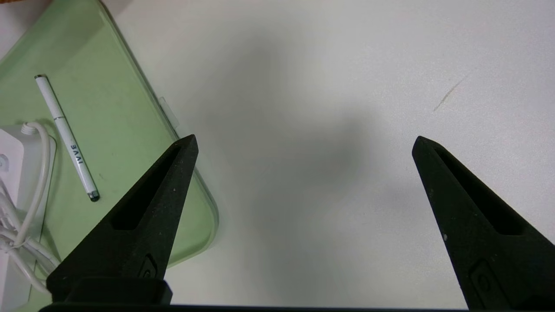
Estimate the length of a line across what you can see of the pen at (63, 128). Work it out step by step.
Real span ≈ 14.0 cm
Edges: (39, 74), (96, 200)
Span in the image = √((96 - 39)² + (200 - 74)²) = 138 px
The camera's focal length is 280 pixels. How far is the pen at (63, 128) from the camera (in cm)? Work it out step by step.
Depth = focal length · real span / span in the image = 280 · 14.0 / 138 = 28.4 cm
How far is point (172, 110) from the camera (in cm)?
25.3
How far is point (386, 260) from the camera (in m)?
0.217
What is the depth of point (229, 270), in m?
0.262
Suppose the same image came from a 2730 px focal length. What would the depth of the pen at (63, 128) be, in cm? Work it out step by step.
Depth = focal length · real span / span in the image = 2730 · 14.0 / 138 = 277.0 cm
